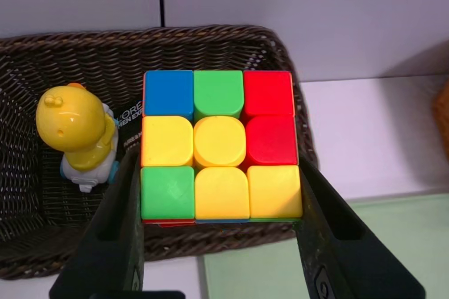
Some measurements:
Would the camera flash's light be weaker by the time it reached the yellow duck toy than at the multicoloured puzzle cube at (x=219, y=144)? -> Yes.
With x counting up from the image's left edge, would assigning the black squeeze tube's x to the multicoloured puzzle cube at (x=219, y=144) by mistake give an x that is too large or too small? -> Too small.
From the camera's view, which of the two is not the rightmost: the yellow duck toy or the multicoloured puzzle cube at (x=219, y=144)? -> The yellow duck toy.
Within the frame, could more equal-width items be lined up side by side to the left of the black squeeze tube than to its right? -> No.
